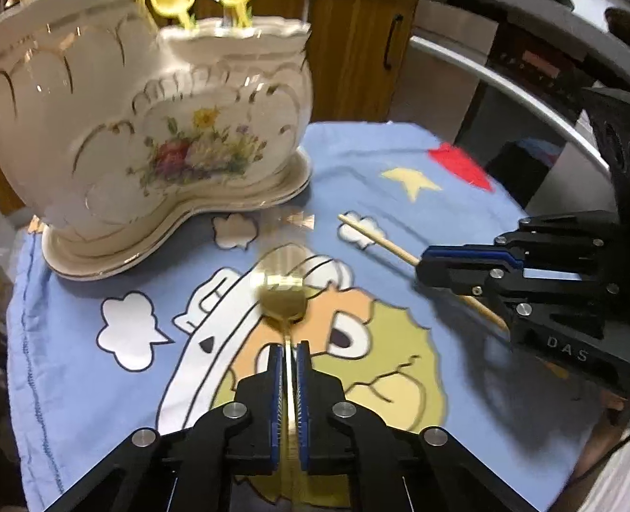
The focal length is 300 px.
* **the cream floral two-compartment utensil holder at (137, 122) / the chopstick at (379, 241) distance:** 149 mm
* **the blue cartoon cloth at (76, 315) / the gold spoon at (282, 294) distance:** 116 mm
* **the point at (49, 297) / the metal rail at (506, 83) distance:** 578 mm
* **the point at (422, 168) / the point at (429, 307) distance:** 154 mm
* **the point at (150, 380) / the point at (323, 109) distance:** 930 mm
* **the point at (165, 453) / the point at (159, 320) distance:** 87 mm
